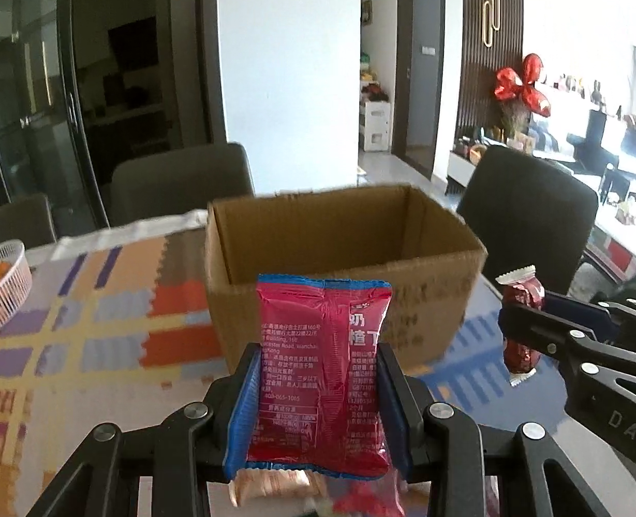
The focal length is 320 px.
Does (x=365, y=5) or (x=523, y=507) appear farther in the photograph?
(x=365, y=5)

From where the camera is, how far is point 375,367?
0.103m

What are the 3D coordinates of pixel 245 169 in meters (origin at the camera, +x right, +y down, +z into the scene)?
(-0.177, -0.219, 0.747)

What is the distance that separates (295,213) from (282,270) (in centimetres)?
7.7

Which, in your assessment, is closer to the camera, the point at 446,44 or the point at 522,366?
the point at 522,366

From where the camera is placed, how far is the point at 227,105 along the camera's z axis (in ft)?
3.900

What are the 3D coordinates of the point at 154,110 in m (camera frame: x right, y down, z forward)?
(-1.613, -1.489, 2.622)

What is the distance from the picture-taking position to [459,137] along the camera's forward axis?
2.289 meters

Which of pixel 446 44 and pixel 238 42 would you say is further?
pixel 446 44

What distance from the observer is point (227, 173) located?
2.424 feet

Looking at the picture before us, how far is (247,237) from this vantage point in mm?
345

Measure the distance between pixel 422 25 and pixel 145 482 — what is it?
3.809m

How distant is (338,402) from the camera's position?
0.098 metres

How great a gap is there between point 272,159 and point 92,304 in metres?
1.109

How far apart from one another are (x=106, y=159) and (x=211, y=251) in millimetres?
3436

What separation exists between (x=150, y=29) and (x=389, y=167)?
2.915 m

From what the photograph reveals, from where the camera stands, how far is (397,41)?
9.145 feet

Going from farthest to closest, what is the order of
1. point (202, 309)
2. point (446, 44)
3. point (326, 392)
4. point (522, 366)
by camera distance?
1. point (446, 44)
2. point (202, 309)
3. point (522, 366)
4. point (326, 392)

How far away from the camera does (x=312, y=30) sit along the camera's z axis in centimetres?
108.4

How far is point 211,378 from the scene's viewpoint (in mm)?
314

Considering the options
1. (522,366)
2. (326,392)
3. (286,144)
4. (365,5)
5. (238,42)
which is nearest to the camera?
(326,392)

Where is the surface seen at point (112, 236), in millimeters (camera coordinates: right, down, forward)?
(-443, -51, 582)

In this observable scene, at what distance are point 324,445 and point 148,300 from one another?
0.410m
